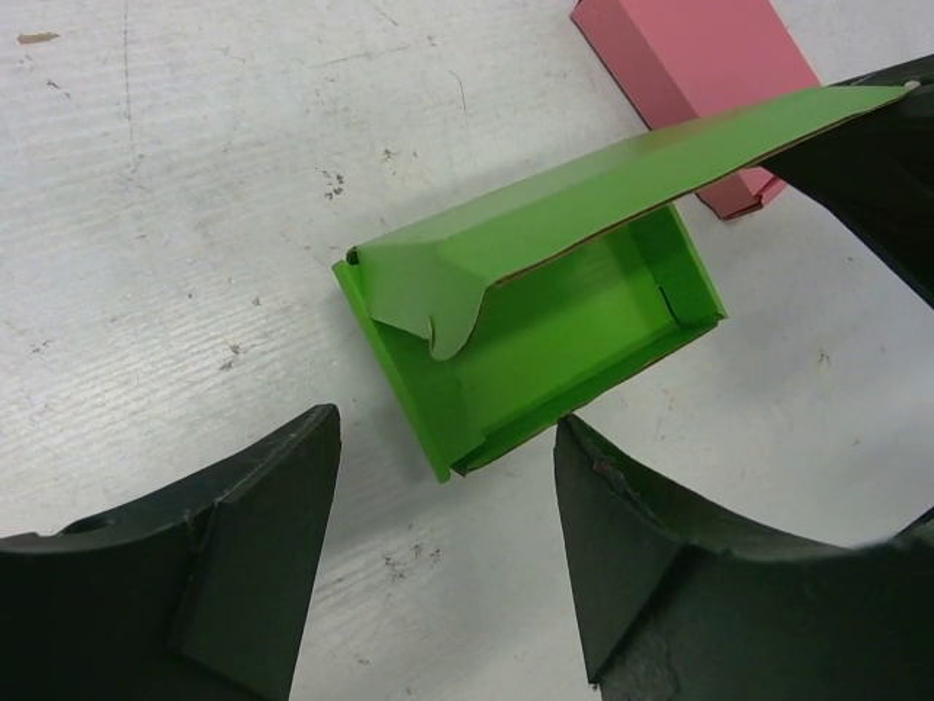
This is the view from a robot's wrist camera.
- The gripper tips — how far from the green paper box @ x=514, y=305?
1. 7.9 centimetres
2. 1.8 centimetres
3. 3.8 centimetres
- 1.
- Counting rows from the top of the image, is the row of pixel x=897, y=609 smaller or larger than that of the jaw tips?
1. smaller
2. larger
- 2.
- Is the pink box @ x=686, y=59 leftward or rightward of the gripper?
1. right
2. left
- 1.
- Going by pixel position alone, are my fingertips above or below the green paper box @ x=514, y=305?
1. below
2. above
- 1.
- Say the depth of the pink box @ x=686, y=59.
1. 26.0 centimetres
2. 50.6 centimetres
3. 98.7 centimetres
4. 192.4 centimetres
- 1.
